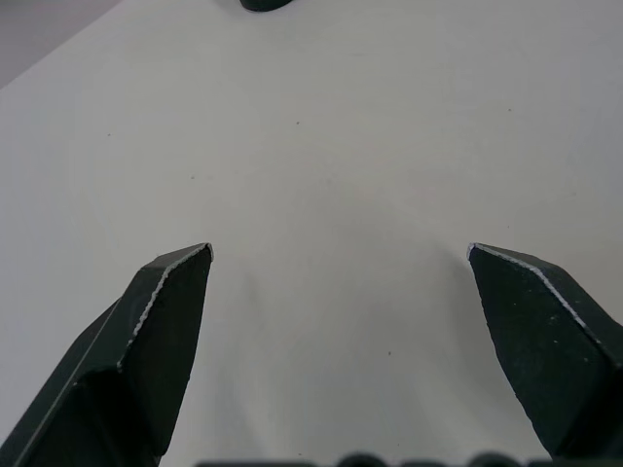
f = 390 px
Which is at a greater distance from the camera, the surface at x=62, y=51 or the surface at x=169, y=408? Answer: Checking the surface at x=62, y=51 against the surface at x=169, y=408, the farther from the camera turns out to be the surface at x=62, y=51.
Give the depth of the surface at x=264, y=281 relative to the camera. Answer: In camera coordinates, the surface at x=264, y=281 has a depth of 14.2 centimeters.
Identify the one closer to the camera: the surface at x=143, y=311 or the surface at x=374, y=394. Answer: The surface at x=143, y=311 and the surface at x=374, y=394 differ in depth, and the closer of them is the surface at x=143, y=311.
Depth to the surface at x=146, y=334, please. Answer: Looking through the camera, the surface at x=146, y=334 is about 6.3 centimeters away.
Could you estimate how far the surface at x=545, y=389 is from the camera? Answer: The scene depth at the surface at x=545, y=389 is 7.0 centimeters.
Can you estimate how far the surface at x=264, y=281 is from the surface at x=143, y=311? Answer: The actual distance between the surface at x=143, y=311 and the surface at x=264, y=281 is close to 7.9 centimeters.
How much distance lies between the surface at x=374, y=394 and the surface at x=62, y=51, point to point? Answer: The actual distance between the surface at x=374, y=394 and the surface at x=62, y=51 is close to 37.2 centimeters.
